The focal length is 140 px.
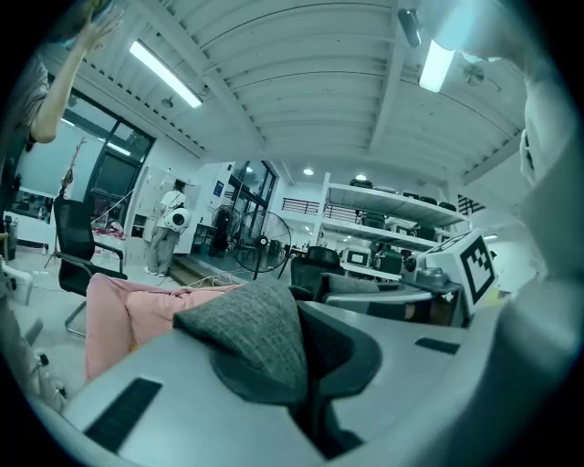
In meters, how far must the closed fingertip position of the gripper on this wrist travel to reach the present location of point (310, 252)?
1.175

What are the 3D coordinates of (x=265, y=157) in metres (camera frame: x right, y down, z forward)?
(-0.548, -1.524, 2.542)

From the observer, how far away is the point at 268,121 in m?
1.893

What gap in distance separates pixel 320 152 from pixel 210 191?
3.241 m

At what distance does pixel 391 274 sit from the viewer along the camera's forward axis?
4.172 ft

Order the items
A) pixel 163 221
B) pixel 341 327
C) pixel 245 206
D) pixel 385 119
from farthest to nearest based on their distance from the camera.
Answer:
pixel 245 206
pixel 163 221
pixel 385 119
pixel 341 327

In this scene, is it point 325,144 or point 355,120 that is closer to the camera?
point 355,120

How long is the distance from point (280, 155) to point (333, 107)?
125.2 centimetres

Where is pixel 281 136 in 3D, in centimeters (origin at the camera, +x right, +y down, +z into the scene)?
(-19.7, -176.1, 220.5)

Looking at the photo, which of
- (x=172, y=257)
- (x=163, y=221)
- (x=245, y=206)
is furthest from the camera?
(x=245, y=206)

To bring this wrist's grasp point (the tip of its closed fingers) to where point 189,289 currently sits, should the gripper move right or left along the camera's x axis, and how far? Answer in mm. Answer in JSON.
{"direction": "left", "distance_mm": 400}

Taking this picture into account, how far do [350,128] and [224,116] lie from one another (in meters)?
2.080

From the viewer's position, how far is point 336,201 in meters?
1.940

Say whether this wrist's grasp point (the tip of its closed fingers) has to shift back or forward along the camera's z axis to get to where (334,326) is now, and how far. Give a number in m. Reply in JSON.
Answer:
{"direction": "back", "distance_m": 0.039}

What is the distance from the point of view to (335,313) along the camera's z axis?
0.082 metres

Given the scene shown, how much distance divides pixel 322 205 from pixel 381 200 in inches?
29.08

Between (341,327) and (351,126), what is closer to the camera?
(341,327)

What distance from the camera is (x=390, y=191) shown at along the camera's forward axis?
1528mm

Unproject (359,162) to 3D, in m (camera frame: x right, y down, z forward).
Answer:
(1.109, -1.168, 2.018)

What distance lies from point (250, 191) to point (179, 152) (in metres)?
3.378

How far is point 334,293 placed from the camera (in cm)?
13.4

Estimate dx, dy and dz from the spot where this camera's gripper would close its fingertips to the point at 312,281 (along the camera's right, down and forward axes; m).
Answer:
(0.174, 0.385, 1.083)

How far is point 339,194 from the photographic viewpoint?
168.5cm

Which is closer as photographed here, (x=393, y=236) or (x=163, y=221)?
(x=393, y=236)

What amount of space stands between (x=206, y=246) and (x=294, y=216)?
4.766 metres

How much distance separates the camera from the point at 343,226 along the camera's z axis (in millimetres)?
1446

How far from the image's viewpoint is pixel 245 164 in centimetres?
511.3
